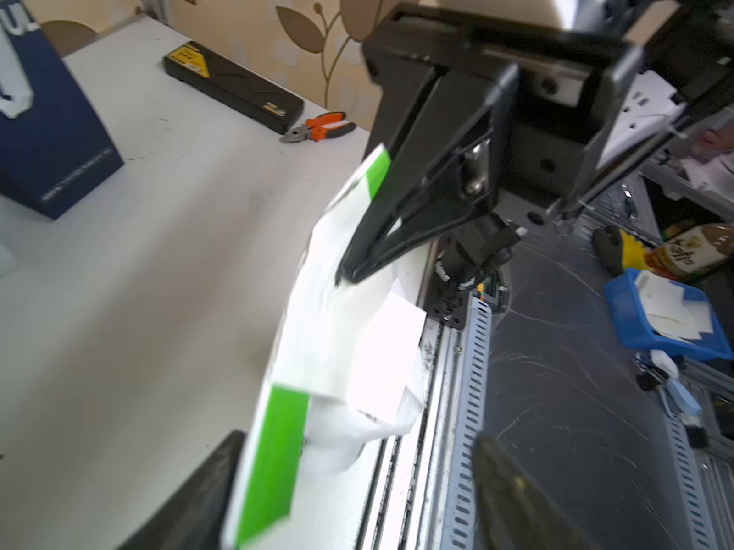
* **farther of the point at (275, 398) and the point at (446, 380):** the point at (446, 380)
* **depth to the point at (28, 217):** 37.4 centimetres
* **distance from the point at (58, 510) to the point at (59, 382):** 11.0 centimetres
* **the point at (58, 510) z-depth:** 26.9 centimetres
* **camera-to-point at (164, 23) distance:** 66.7 centimetres
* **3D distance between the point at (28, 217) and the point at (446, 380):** 57.3 centimetres
